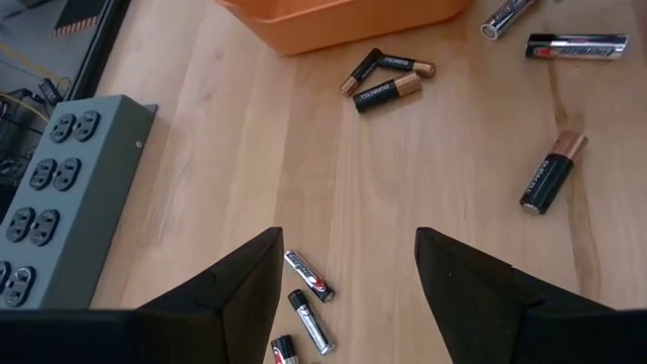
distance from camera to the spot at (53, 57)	2.518 m
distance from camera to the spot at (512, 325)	0.062 m
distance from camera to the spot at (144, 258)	0.286 m
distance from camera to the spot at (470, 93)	0.219 m
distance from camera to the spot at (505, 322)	0.064 m
